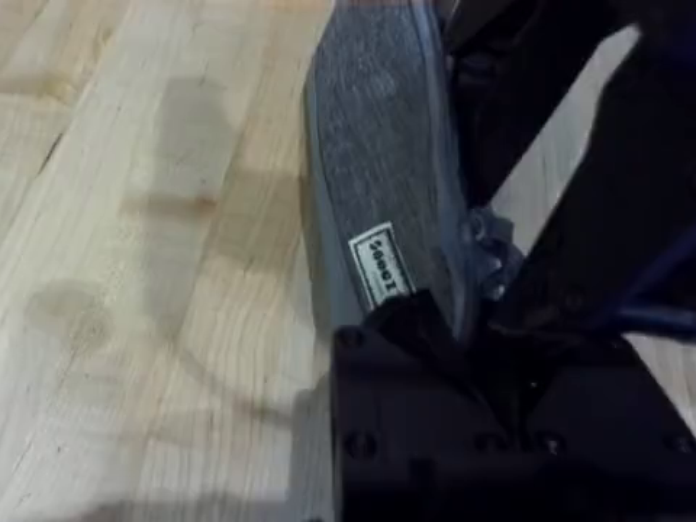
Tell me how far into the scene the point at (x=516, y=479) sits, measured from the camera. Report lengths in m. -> 0.106 meters
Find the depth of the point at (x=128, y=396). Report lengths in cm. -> 21.7 centimeters
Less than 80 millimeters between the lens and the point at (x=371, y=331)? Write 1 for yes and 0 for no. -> 0
